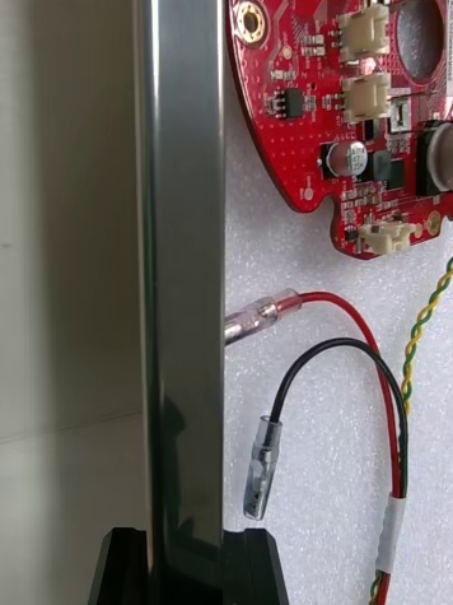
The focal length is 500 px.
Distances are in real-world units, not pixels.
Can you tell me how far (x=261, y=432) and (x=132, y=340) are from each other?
5.3 centimetres

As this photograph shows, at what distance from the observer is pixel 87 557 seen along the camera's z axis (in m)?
0.131

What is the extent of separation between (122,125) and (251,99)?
0.032m

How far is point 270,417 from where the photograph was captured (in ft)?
0.510

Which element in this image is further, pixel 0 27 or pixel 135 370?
pixel 135 370

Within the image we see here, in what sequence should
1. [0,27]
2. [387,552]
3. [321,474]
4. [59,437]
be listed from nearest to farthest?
[0,27], [59,437], [321,474], [387,552]

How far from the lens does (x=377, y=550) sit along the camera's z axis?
0.200 metres

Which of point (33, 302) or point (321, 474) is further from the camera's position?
point (321, 474)

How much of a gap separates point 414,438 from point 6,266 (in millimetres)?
166

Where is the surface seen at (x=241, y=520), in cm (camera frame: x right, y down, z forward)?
(0.4, 6.8, 15.9)

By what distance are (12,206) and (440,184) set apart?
128 millimetres

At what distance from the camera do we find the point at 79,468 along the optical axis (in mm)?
124

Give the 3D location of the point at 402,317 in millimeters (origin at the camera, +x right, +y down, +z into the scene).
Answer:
(63, 5, 186)

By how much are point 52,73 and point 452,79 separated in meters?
0.124

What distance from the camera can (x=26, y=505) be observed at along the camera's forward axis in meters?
0.119

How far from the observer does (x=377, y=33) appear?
130 millimetres

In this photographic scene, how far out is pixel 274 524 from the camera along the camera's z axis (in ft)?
0.552

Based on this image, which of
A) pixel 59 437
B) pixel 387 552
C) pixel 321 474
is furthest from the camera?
pixel 387 552

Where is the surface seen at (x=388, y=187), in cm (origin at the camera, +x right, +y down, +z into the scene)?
(4.9, -3.5, 15.5)

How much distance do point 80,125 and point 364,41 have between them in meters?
0.077

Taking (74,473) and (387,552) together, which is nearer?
(74,473)

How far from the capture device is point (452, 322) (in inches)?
7.89

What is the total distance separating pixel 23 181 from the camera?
10.5 cm
